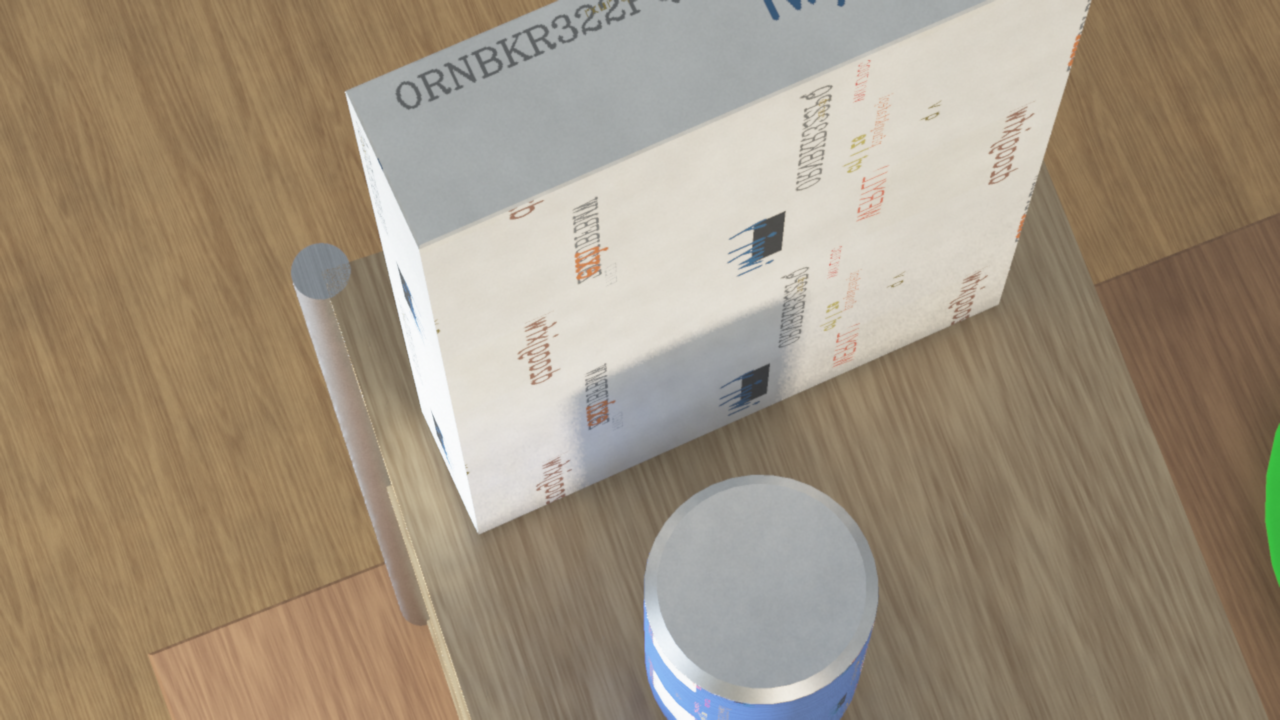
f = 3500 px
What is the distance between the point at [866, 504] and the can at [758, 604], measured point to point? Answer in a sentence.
Measured point to point, the point at [866, 504] and the can at [758, 604] are 0.13 m apart.

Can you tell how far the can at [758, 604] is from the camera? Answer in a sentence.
The depth of the can at [758, 604] is 1.10 m.

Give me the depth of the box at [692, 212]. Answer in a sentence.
The scene depth at the box at [692, 212] is 0.99 m.

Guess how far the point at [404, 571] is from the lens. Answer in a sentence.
The range from the camera to the point at [404, 571] is 1.65 m.

